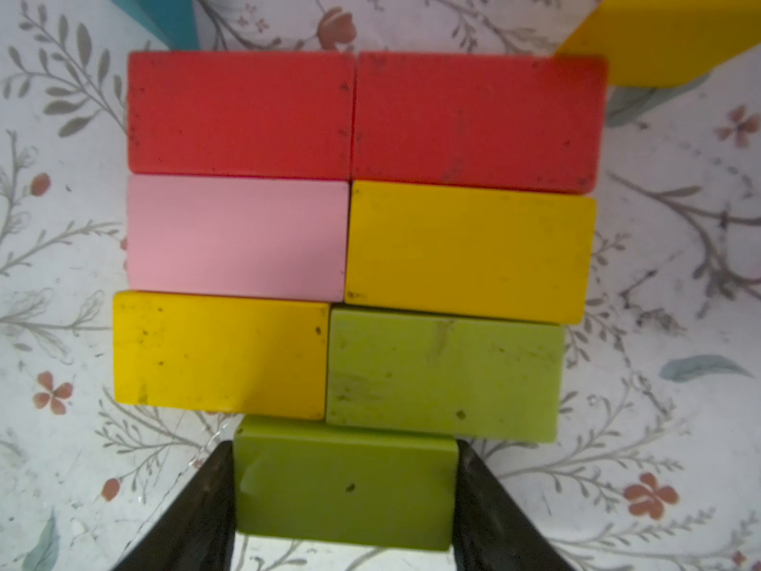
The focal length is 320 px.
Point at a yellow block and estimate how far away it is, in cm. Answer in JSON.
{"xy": [354, 237], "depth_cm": 8.3}
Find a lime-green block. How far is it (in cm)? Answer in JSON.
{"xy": [344, 490], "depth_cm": 8.5}
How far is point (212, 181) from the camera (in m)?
0.084
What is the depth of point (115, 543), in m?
0.110
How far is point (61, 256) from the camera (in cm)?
10.5
